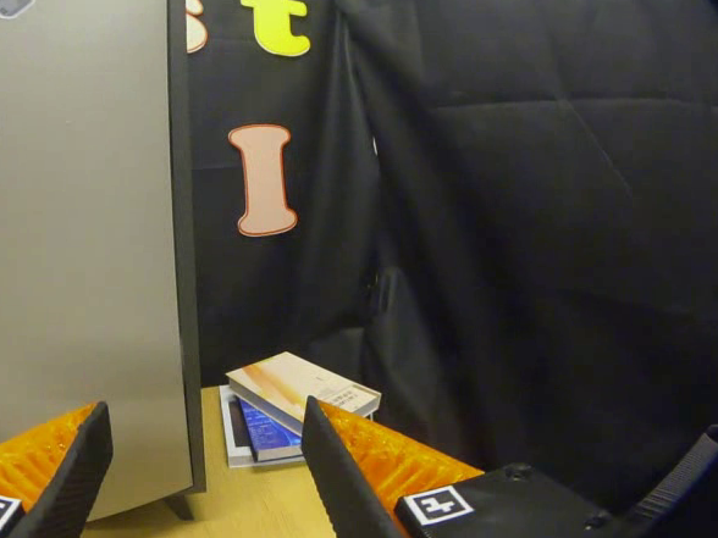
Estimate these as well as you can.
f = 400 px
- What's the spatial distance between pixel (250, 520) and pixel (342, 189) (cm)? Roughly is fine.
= 83
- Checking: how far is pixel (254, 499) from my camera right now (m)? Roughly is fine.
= 0.52
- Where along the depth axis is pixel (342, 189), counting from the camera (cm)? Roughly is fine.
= 96
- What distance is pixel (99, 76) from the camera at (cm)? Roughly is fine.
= 20
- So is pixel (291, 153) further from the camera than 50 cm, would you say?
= yes
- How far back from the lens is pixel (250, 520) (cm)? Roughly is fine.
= 47
